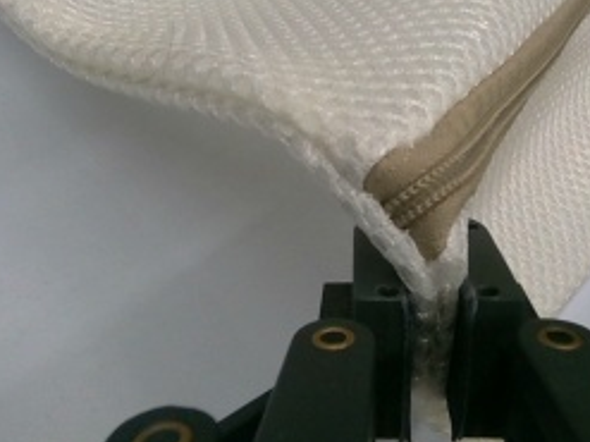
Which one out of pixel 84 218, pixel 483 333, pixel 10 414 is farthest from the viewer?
pixel 84 218

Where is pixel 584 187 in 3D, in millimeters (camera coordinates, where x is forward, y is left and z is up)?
(141, -84, 10)

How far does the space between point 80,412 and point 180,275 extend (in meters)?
0.03

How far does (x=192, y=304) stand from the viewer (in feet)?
0.39

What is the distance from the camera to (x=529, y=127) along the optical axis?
0.14 m

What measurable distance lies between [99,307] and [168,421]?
6.5 centimetres

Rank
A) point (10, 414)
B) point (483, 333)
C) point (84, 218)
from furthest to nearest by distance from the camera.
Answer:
point (84, 218)
point (10, 414)
point (483, 333)

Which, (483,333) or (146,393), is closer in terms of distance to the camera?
(483,333)

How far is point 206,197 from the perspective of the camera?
0.13 metres

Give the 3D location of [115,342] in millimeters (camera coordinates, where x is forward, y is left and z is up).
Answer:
(114, 37, -26)

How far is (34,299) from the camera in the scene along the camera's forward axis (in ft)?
0.38

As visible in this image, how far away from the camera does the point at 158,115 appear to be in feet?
0.46

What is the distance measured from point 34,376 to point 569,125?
6.06 inches

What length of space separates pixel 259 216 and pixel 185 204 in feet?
0.06

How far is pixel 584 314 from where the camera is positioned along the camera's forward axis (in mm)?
133

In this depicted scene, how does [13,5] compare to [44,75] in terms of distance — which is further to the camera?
[44,75]

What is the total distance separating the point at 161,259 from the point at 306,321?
0.120 ft

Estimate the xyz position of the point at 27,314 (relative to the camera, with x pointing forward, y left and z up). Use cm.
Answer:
(11.4, 5.4, -1.9)

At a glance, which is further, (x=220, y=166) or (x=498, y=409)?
(x=220, y=166)

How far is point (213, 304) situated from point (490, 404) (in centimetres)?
6.8

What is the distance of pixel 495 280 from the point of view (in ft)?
0.24

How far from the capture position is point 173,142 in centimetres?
13.9

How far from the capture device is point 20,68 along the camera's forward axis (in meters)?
0.14
